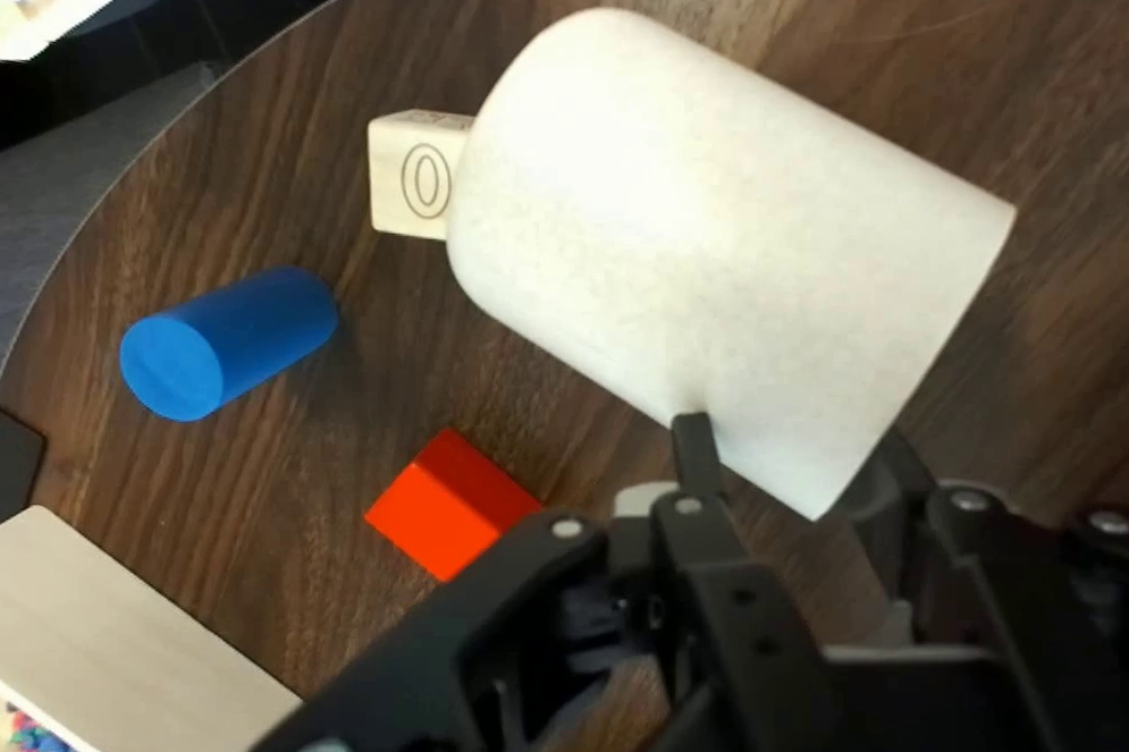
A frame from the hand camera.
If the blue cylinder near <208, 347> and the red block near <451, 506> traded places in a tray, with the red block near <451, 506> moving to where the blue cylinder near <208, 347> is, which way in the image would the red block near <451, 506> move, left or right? left
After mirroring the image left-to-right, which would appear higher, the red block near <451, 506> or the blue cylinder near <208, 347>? the blue cylinder
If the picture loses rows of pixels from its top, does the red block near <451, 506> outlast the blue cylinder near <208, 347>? yes
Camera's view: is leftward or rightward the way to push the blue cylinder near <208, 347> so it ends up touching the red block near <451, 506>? rightward
